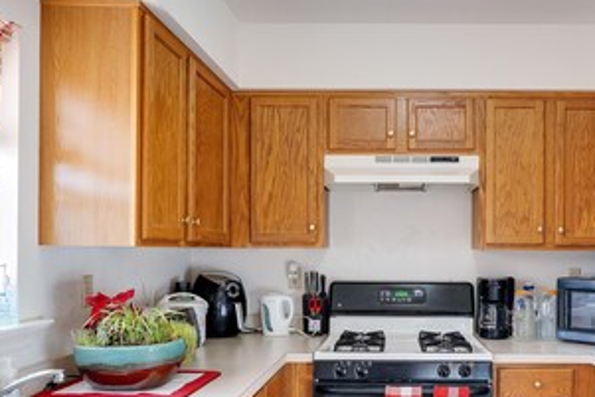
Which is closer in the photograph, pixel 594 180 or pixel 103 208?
pixel 103 208

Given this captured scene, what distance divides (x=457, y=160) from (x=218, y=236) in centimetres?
121

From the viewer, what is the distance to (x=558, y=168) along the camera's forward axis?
96.4 inches

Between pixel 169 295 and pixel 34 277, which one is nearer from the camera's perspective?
pixel 34 277

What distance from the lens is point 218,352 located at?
2.36m

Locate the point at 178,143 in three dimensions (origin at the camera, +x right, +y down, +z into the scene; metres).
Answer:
(-0.44, -0.20, 2.21)

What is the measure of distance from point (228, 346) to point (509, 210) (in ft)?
5.05

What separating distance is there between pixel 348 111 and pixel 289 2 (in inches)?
22.3

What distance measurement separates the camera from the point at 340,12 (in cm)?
264

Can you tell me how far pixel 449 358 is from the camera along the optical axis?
209cm

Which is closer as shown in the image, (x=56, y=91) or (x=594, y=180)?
(x=56, y=91)

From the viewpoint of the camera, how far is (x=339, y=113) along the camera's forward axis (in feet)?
8.93

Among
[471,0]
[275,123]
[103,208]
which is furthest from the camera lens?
[275,123]

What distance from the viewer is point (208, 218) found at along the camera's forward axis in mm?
2475

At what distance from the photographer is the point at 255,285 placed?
9.77ft

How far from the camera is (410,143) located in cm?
262

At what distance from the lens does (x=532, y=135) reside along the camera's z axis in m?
2.49

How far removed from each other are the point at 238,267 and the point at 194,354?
0.86 m

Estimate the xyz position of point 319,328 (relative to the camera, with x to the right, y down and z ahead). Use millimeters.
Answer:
(135, 706, 2725)

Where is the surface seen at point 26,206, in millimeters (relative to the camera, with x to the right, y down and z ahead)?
(-836, 43, 1871)

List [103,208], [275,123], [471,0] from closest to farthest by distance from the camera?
1. [103,208]
2. [471,0]
3. [275,123]

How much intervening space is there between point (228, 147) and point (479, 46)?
1.38 metres

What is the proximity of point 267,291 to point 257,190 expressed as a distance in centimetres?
59
